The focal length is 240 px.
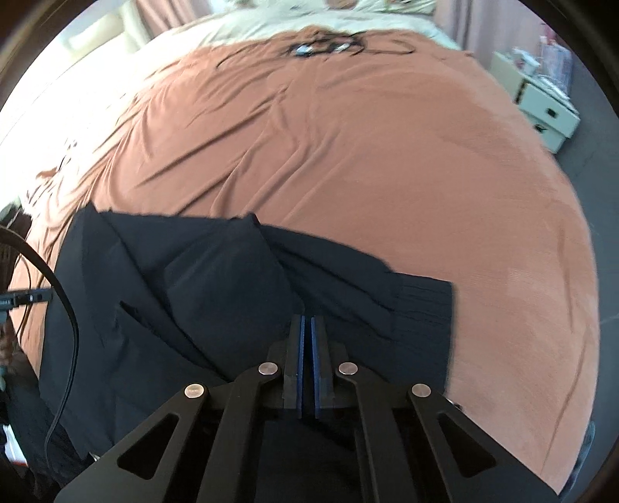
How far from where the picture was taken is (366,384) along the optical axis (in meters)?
0.070

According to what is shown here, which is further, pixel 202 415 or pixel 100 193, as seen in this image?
pixel 100 193

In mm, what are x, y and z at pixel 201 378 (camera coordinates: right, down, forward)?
(-63, 72, 128)

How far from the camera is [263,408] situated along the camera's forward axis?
0.214 feet

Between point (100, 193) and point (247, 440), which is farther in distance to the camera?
point (100, 193)

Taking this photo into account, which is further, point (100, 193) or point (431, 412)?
point (100, 193)

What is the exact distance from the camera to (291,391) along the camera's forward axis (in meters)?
0.071

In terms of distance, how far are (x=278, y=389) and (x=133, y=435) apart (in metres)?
0.050

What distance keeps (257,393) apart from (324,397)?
2.1 centimetres

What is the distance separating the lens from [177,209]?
237 millimetres

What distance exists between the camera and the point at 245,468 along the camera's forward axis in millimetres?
40

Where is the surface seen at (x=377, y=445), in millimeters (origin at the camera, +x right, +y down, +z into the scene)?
(17, 45, 46)

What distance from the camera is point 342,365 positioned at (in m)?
0.081

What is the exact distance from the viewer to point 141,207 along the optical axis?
256 millimetres

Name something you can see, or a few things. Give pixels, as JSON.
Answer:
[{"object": "rumpled terracotta blanket", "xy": [368, 163]}]

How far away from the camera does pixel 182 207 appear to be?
0.237 meters

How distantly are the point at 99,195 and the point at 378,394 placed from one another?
455 mm
